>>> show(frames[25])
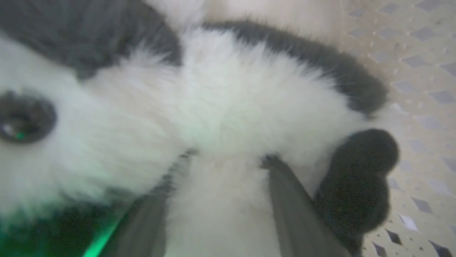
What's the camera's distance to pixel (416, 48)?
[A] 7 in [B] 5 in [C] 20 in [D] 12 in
B

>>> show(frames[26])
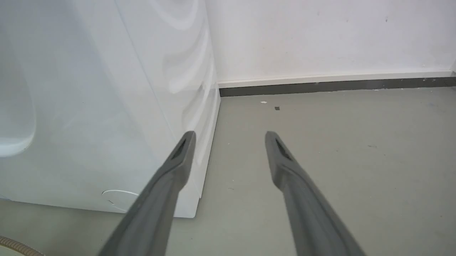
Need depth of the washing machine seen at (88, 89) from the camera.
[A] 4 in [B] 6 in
B

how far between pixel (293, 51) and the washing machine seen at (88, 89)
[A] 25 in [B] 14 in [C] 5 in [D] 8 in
A

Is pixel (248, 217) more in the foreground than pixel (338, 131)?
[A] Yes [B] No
A

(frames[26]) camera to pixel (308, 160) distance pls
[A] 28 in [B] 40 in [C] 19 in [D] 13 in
C

